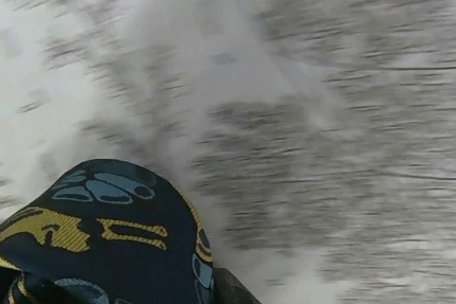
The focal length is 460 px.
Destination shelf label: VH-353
Operator check: the folded fabric located at <93, 236> left or right of TCP?
Pretty sure it's left.

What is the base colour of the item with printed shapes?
Its base colour is dark navy blue.

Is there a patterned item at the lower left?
Yes, a patterned item is at the lower left.

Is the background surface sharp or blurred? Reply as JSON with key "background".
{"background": "blurred"}

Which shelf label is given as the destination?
Shelf VH-353

